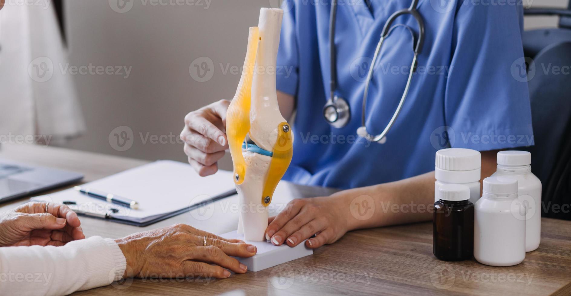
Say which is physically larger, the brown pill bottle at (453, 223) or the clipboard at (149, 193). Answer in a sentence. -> Between the clipboard at (149, 193) and the brown pill bottle at (453, 223), the one that would be longer end to end is the clipboard.
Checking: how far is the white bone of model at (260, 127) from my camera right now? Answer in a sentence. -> The white bone of model at (260, 127) has a depth from the camera of 100.0 centimeters.
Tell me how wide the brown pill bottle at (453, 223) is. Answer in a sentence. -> From the image, the width of the brown pill bottle at (453, 223) is estimated at 5.1 centimeters.
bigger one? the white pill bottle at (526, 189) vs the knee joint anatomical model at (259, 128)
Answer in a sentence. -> Looking at the white pill bottle at (526, 189) and the knee joint anatomical model at (259, 128), the one that is larger in reality is the knee joint anatomical model.
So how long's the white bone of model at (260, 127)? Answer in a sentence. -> The longest visible dimension of the white bone of model at (260, 127) is 29.7 centimeters.
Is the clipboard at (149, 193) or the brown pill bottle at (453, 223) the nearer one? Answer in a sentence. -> In the depth comparison of the clipboard at (149, 193) and the brown pill bottle at (453, 223), the closer one is the brown pill bottle.
